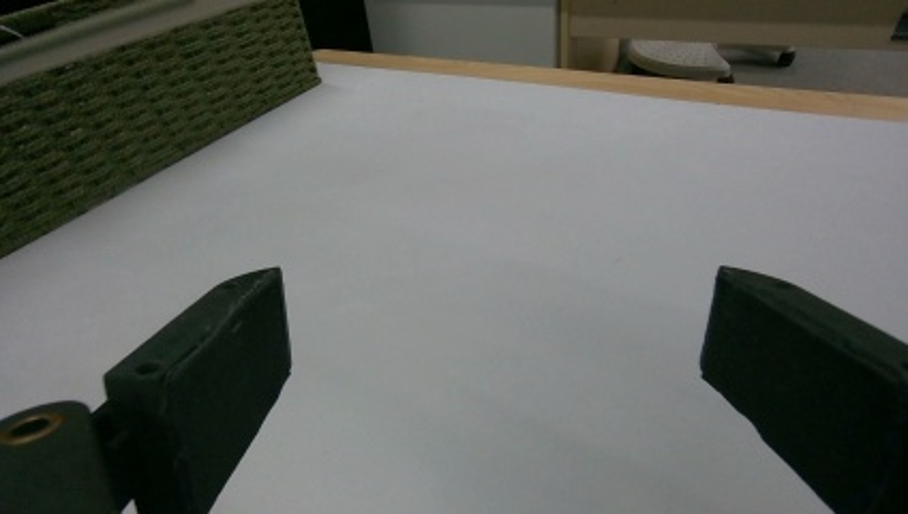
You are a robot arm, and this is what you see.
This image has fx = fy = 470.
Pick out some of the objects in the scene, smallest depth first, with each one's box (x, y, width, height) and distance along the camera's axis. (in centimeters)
1. green woven basket: [0, 0, 319, 257], 36.8 cm
2. office chair: [627, 41, 170, 43], 166.0 cm

